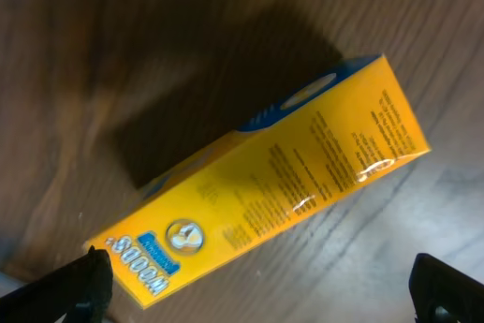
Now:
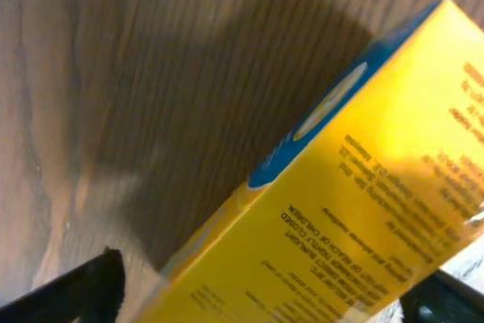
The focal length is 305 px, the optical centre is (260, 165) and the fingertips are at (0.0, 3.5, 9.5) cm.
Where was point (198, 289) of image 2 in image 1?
[204, 184]
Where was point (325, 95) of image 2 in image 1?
[305, 85]
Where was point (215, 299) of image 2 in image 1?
[213, 193]
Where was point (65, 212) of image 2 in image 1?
[72, 155]
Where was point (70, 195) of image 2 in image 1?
[80, 140]
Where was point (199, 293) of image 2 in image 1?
[204, 187]
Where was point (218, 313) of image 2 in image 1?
[212, 203]
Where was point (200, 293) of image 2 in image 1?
[205, 187]
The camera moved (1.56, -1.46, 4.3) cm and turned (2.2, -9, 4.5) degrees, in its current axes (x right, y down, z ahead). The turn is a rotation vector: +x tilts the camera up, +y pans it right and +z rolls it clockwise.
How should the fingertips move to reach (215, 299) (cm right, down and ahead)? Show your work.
In image 1: (213, 193)
Lens distortion: small
Corrected for the turn = (213, 193) rotated by (-2.2, 9, -4.5) degrees = (264, 206)
Disparity in y = 206 − 299 = -93 px
Pixels from centre = 206 − 165 = 41 px
Depth = (focal length × move down − pixels from centre × move ahead) ÷ disparity = (305 × (-1.46) − 41 × 4.3) ÷ (-93) = (-445.3 − 176.3) ÷ (-93) = -621.6 ÷ (-93) = 6.7 cm
Right of the camera = (x − centre x) × depth ÷ focal length = (215 − 260) × 6.7 ÷ 305 = -1.0 cm
Down from the camera = (y − centre y) × depth ÷ focal length = (299 − 165) × 6.7 ÷ 305 = 2.9 cm
From the fingertips = (right, down, depth) − fingertips = (-1.0, 2.9, 6.7) − (0.0, 3.5, 9.5) = (-1.0, -0.6, -2.8) cm
If I closed now, would that point be between the fingertips? maybe
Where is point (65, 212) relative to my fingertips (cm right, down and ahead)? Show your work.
In image 1: (72, 155)
Lens distortion: small
Corrected for the turn = (72, 155) rotated by (-2.2, 9, -4.5) degrees = (133, 179)
Disparity in x = 133 − 65 = 68 px
Pixels from centre = 133 − 260 = -127 px
Depth = (focal length × move right − pixels from centre × move ahead) ÷ disparity = (305 × 1.56 − (-127) × 4.3) ÷ 68 = (475.8 − (-546.1)) ÷ 68 = 1021.9 ÷ 68 = 15.0 cm
Right of the camera = (x − centre x) × depth ÷ focal length = (65 − 260) × 15.0 ÷ 305 = -9.6 cm
Down from the camera = (y − centre y) × depth ÷ focal length = (212 − 165) × 15.0 ÷ 305 = 2.3 cm
From the fingertips = (right, down, depth) − fingertips = (-9.6, 2.3, 15.0) − (0.0, 3.5, 9.5) = (-9.6, -1.2, 5.5) cm
If I closed now, would that point be between the fingertips? no
